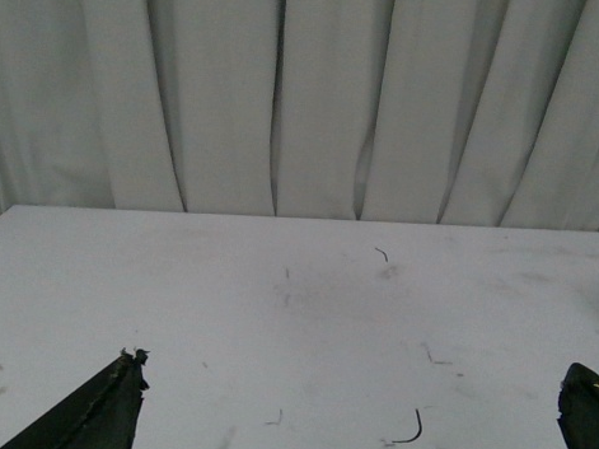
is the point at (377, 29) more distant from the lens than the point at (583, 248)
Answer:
no
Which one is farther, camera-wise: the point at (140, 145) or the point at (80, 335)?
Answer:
the point at (140, 145)
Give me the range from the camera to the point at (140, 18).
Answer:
about 0.54 m
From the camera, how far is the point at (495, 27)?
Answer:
about 0.55 m
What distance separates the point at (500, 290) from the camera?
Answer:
about 0.57 m
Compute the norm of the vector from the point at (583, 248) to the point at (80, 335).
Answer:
about 0.62 m
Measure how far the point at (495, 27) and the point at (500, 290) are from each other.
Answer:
about 0.29 m
